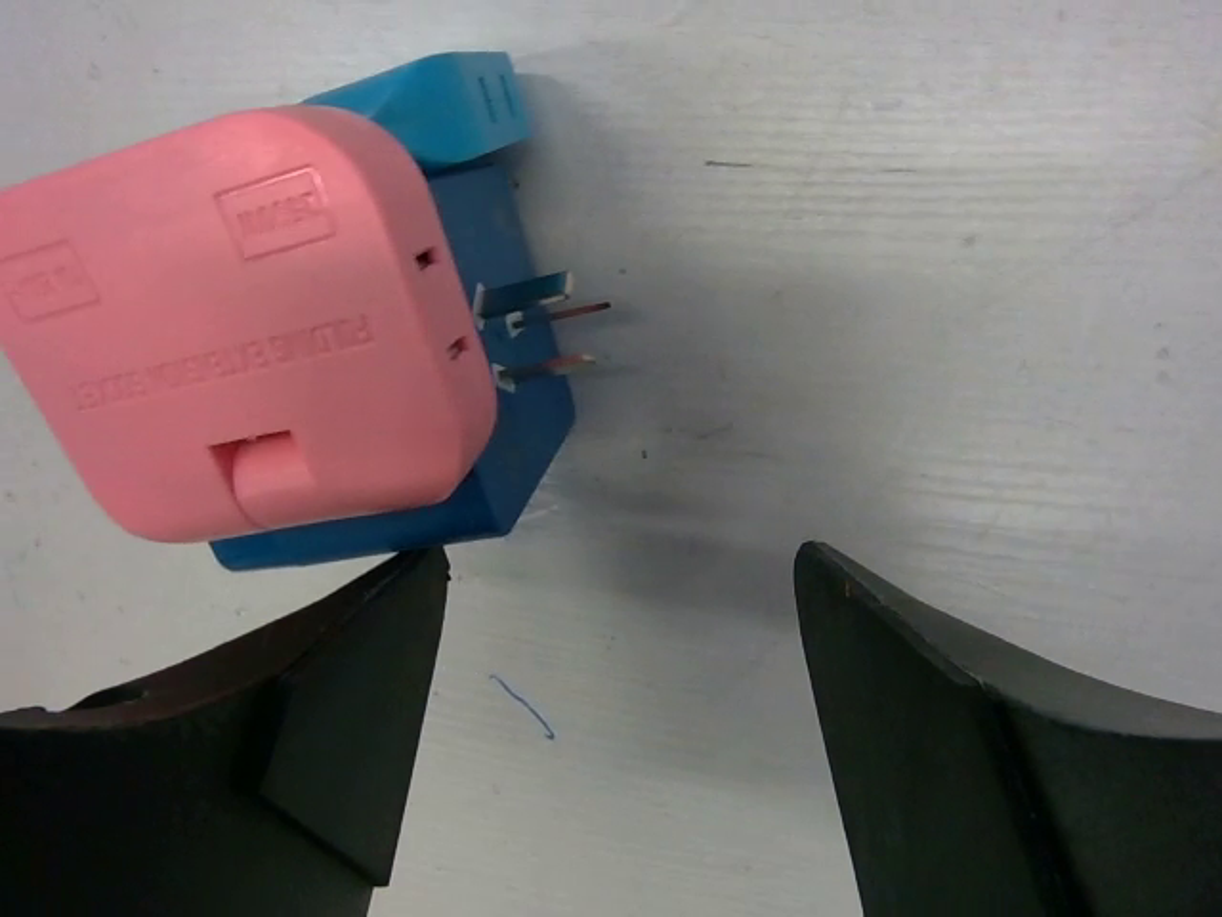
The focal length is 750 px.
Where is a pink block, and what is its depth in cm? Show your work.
Location: (239, 335)
Edge pixels: (171, 133), (300, 521)
Span in pixels = sqrt((300 - 171)**2 + (521 - 133)**2) = 409 px
True span ~ 5.3 cm
Depth = focal length * true span / span in pixels = 750 * 5.3 / 409 = 9.7 cm
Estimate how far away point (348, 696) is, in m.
0.098
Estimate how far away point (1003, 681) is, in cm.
8.0
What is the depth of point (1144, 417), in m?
0.153
